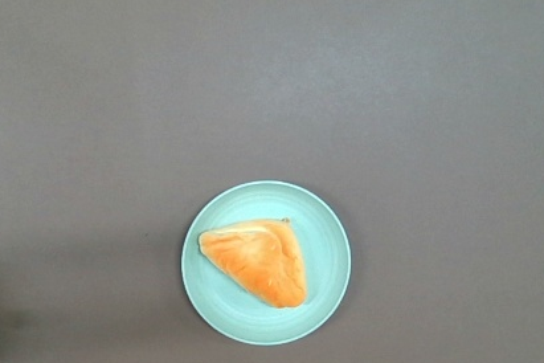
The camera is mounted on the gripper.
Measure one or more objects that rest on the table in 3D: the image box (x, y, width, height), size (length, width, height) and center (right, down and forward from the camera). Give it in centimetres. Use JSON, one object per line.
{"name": "light green plate", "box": [181, 182, 170, 162], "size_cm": [19.8, 19.6, 2.2], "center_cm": [-0.6, 10.0, 61.4]}

